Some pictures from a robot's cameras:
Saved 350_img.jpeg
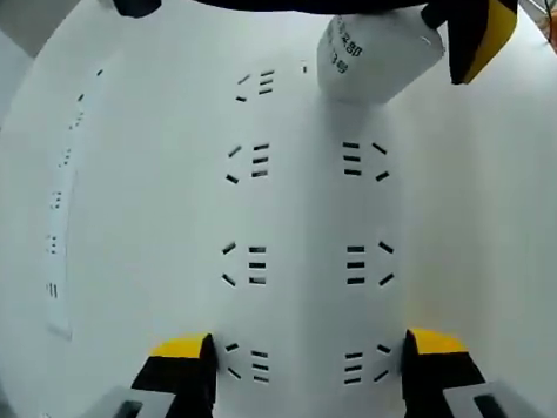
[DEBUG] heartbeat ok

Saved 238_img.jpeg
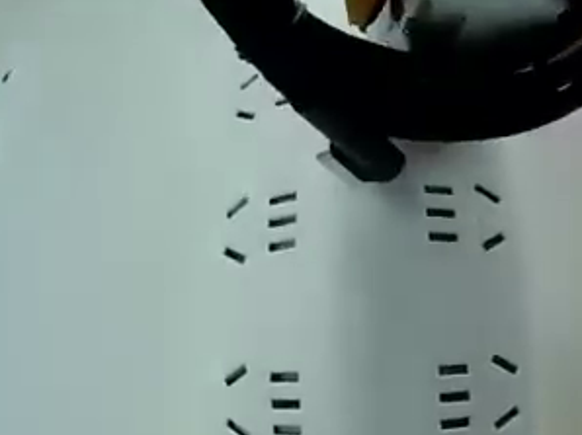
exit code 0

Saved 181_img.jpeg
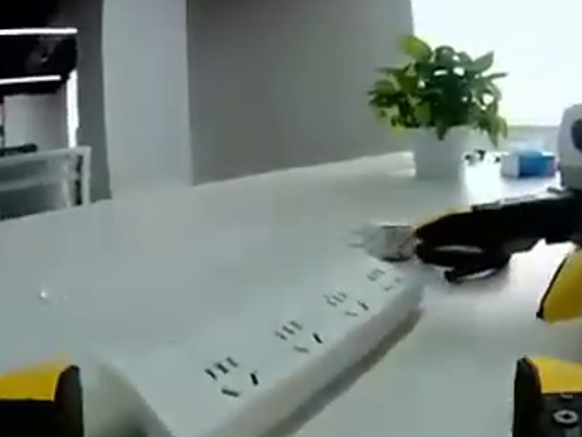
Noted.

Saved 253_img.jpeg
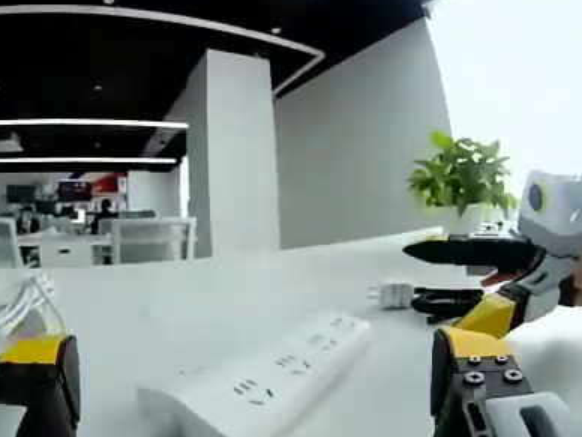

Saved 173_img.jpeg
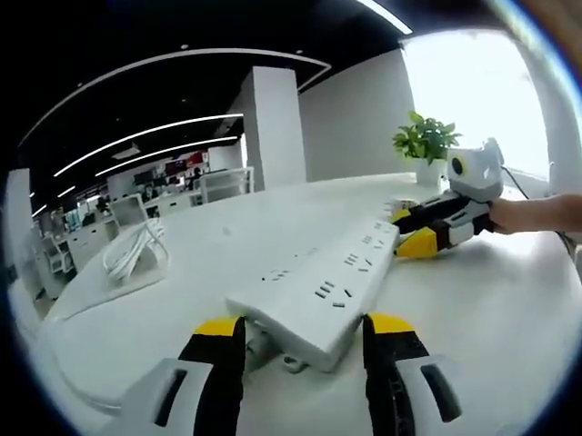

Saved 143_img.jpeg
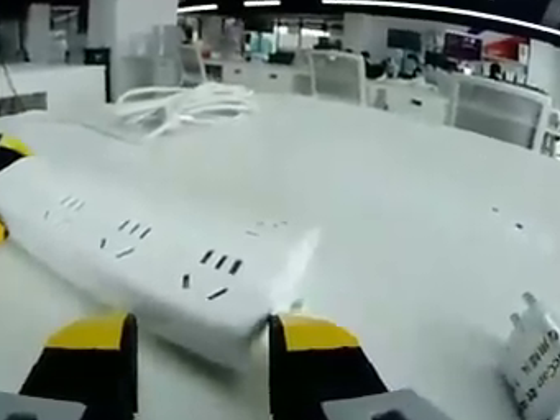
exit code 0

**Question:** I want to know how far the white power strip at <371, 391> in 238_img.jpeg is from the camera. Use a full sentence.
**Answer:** Along the camera's viewing axis, the white power strip at <371, 391> in 238_img.jpeg is 0.087m out.

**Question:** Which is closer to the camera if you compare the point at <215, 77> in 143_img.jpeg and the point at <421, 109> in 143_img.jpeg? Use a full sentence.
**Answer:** From the camera's viewpoint, the closer of the point at <215, 77> in 143_img.jpeg and the point at <421, 109> in 143_img.jpeg is the point at <421, 109> in 143_img.jpeg.

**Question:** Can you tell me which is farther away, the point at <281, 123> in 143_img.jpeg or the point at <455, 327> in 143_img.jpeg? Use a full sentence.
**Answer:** Given the point at <281, 123> in 143_img.jpeg and the point at <455, 327> in 143_img.jpeg, the farther one from the lens is the point at <281, 123> in 143_img.jpeg.

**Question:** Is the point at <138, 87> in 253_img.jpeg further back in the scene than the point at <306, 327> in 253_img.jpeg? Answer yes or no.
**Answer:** yes

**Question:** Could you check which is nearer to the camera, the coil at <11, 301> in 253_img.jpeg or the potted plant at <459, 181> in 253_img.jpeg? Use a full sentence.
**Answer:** Between the coil at <11, 301> in 253_img.jpeg and the potted plant at <459, 181> in 253_img.jpeg, the one more in the foreground is the coil.

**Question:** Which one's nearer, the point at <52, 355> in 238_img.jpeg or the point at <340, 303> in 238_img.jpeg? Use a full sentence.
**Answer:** The point at <52, 355> in 238_img.jpeg and the point at <340, 303> in 238_img.jpeg differ in depth, and the closer of them is the point at <340, 303> in 238_img.jpeg.

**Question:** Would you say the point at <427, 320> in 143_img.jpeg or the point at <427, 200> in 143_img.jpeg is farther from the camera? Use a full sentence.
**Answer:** Comparing the point at <427, 320> in 143_img.jpeg with the point at <427, 200> in 143_img.jpeg, the object at greater depth is the point at <427, 200> in 143_img.jpeg.

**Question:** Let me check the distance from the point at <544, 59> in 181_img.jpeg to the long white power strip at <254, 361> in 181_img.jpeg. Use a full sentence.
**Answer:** The actual distance between the point at <544, 59> in 181_img.jpeg and the long white power strip at <254, 361> in 181_img.jpeg is close to 2.320m.

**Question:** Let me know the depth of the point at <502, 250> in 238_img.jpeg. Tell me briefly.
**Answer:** The depth of the point at <502, 250> in 238_img.jpeg is 0.100m.

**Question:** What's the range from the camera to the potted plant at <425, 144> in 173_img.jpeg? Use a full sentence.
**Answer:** The estimated depth of the potted plant at <425, 144> in 173_img.jpeg from the camera is 0.663m.

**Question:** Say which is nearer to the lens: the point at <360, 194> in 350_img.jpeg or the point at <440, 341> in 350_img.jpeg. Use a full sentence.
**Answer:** Looking at the point at <360, 194> in 350_img.jpeg and the point at <440, 341> in 350_img.jpeg, the camera sits closer to the point at <440, 341> in 350_img.jpeg.

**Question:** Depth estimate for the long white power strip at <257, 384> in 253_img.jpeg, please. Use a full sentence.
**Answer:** The long white power strip at <257, 384> in 253_img.jpeg lies at roughly 0.188m from the camera.

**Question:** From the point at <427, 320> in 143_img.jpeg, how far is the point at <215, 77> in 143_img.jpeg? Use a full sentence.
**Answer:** Measured in 3D, the distance from the point at <427, 320> in 143_img.jpeg to the point at <215, 77> in 143_img.jpeg is 2.994m.

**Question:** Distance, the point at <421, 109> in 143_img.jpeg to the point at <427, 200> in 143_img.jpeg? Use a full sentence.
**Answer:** The point at <421, 109> in 143_img.jpeg and the point at <427, 200> in 143_img.jpeg sit about 1.861m from each other.

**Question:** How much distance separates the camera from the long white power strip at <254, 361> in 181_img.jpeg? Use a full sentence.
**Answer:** The scene depth at the long white power strip at <254, 361> in 181_img.jpeg is 0.173m.

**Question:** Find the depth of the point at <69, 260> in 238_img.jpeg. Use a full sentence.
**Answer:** The z-distance from the camera to the point at <69, 260> in 238_img.jpeg is 0.152m.

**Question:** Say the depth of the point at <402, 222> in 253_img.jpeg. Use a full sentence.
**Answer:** The distance from the camera to the point at <402, 222> in 253_img.jpeg is 2.538m.

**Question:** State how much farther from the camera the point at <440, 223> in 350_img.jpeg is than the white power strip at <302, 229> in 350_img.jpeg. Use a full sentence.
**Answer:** The point at <440, 223> in 350_img.jpeg is farther from the camera than the white power strip at <302, 229> in 350_img.jpeg by 0.023m.

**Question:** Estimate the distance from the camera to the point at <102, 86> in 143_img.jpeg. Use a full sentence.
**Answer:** The point at <102, 86> in 143_img.jpeg lies at roughly 1.946m from the camera.

